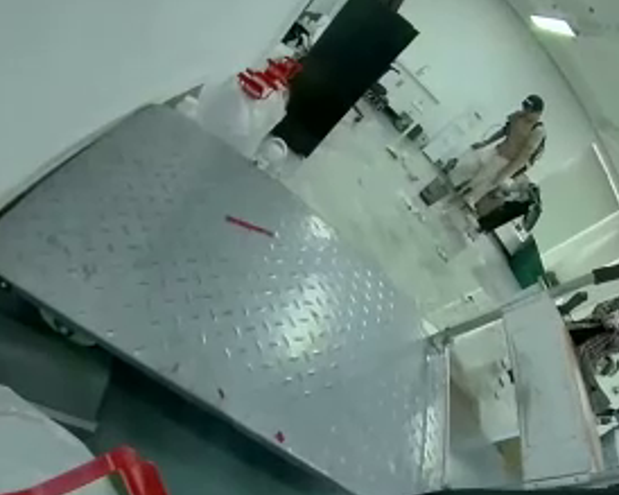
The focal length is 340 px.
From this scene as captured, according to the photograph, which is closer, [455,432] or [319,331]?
[319,331]

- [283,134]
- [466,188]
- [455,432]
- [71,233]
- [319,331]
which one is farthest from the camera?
[466,188]

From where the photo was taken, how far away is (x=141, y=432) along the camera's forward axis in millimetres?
490

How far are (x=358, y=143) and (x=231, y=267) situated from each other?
332.3 centimetres

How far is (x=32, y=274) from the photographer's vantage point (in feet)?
1.245

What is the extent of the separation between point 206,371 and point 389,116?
6.110 meters

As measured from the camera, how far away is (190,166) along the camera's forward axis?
0.748m

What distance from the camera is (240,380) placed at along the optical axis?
20.23 inches

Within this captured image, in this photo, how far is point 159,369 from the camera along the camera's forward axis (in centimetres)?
43.1

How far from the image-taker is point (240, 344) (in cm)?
55.5

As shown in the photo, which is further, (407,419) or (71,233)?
(407,419)

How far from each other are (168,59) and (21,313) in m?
0.692

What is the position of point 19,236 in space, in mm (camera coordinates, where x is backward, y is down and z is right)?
(-395, -49, -408)

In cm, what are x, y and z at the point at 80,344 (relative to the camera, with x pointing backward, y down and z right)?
(-48.6, 14.9, -39.3)

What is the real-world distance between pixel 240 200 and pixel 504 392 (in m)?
3.200

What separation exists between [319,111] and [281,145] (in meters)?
1.078

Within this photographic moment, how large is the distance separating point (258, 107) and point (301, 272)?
827 millimetres

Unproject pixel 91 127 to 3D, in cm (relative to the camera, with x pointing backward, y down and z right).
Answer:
(-62.7, -27.5, -41.2)

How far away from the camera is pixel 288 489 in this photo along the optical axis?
62.5 cm

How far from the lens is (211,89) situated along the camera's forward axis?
1.237 metres

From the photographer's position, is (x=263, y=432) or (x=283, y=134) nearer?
(x=263, y=432)

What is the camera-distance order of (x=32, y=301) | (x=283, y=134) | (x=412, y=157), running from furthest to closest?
1. (x=412, y=157)
2. (x=283, y=134)
3. (x=32, y=301)

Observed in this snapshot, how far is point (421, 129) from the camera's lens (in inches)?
234.98
